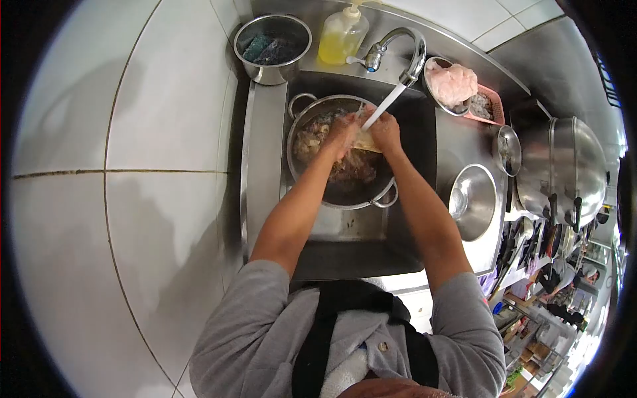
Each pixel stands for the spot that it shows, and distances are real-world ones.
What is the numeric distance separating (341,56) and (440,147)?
1.184 ft

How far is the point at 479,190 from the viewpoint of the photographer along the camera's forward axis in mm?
487

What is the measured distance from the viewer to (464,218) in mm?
481

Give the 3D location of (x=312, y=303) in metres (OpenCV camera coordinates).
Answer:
(-0.015, 0.148, 0.269)

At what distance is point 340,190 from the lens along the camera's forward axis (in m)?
0.690

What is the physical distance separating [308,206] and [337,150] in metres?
0.138

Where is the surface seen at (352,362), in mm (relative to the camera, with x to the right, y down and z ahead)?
(29, 157, 151)

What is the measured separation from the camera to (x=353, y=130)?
428 millimetres

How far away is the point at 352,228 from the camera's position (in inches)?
31.16

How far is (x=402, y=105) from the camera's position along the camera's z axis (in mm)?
645

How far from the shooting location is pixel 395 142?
0.404m

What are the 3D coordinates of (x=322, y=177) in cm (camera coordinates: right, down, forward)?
(-0.2, -4.7, 40.6)

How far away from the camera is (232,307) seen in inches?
7.98

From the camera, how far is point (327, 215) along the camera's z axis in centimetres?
78.5
